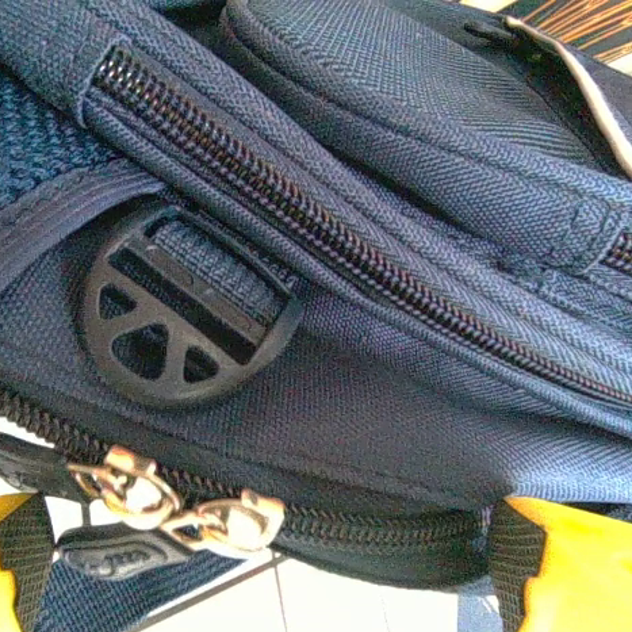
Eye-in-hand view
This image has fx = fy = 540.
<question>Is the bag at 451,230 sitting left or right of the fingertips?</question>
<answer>right</answer>
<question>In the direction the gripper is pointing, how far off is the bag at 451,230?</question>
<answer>around 2.1 centimeters</answer>
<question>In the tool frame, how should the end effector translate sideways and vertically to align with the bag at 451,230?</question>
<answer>3.1 centimeters to the right, 4.6 centimeters up</answer>
